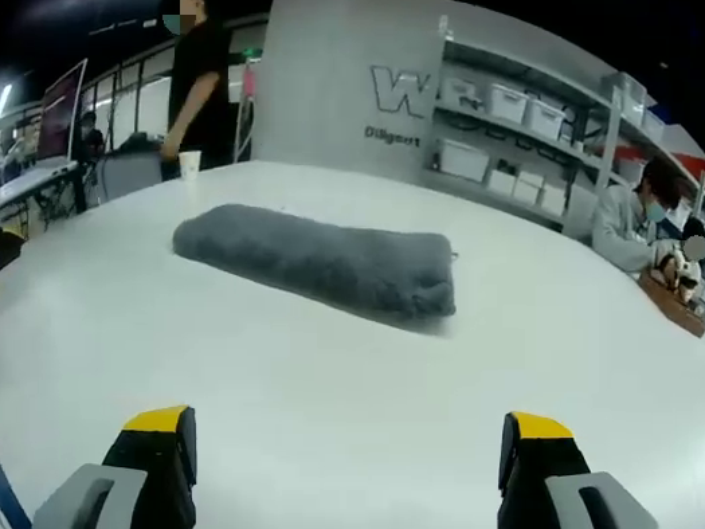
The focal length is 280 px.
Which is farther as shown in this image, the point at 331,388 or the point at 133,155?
the point at 133,155

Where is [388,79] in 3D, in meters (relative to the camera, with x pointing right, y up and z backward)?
(0.349, 1.719, -2.221)

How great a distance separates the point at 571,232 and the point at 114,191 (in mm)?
3316

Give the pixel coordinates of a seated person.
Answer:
(627, 226)

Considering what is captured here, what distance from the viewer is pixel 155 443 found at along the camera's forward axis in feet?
0.19

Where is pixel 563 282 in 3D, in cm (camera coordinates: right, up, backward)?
(43.6, -2.8, -46.9)

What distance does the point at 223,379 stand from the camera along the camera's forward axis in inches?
7.27

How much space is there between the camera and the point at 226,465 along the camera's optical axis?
12.6 cm

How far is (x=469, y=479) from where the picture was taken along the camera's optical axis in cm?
13.6

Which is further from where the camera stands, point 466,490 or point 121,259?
point 121,259

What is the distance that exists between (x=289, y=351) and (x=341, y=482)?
0.12 m

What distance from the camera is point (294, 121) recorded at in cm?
249.0

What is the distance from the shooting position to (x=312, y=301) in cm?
29.3

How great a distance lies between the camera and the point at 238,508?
0.337 ft

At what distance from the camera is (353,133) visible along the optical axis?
2509 mm

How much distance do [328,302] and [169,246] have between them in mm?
257

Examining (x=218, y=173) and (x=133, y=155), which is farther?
(x=133, y=155)

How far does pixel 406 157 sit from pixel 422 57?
3.402 feet
